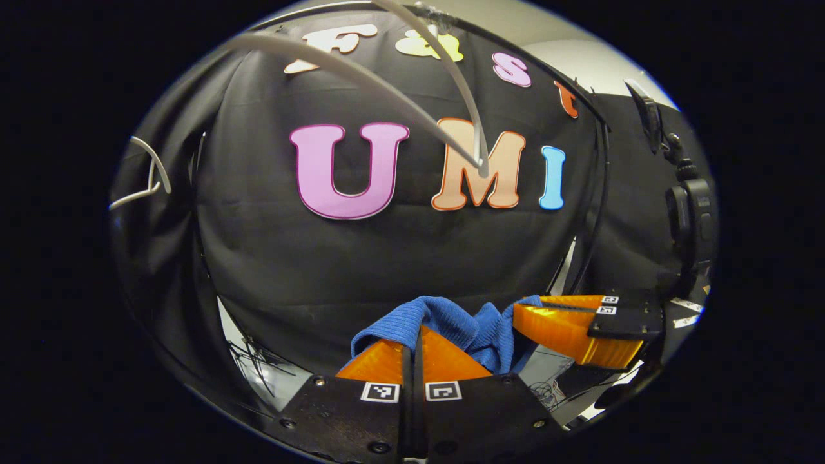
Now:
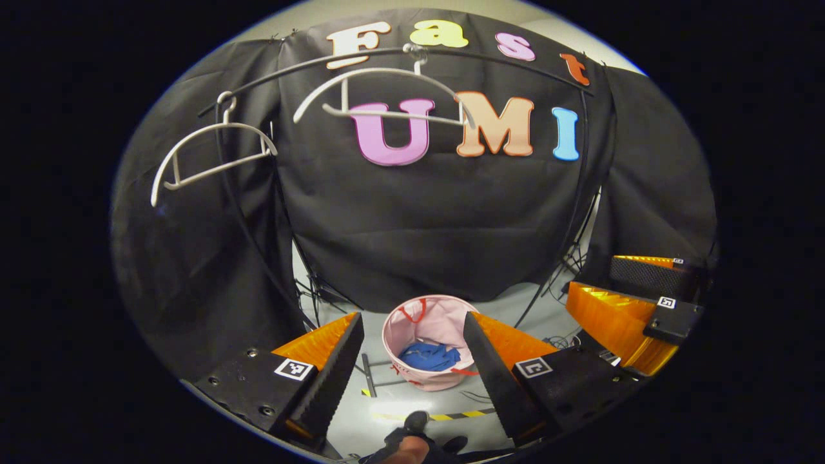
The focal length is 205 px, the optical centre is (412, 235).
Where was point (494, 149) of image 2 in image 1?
[476, 201]
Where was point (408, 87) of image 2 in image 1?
[377, 106]
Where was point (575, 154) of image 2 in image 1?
[559, 202]
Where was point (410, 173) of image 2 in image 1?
[366, 230]
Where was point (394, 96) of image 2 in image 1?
[356, 117]
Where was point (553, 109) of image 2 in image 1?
[543, 148]
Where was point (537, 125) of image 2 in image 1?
[526, 168]
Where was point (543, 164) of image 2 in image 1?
[528, 217]
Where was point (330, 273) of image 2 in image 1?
[268, 341]
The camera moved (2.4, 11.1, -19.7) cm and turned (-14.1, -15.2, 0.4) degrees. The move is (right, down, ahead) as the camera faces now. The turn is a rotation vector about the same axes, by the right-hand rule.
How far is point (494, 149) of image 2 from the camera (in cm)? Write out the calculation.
Match in image 1: (476, 201)
Lens distortion: too large to triangulate
Depth by eye ≈ 64.6 cm
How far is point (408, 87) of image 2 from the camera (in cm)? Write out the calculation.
Match in image 1: (377, 106)
Lens distortion: too large to triangulate
Depth by eye ≈ 53.6 cm
